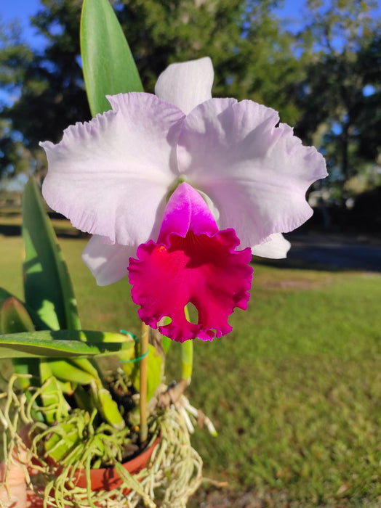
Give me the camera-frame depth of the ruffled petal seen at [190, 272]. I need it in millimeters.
320 millimeters, roughly.
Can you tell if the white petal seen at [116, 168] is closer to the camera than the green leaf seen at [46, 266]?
Yes
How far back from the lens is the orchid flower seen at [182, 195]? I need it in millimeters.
Estimated at 321 millimeters.
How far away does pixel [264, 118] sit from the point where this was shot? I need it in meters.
About 0.302 meters from the camera.
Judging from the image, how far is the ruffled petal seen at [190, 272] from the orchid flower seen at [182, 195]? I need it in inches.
That's roughly 1.7 inches.
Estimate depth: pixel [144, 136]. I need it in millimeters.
The camera is 312 millimeters from pixel [144, 136].
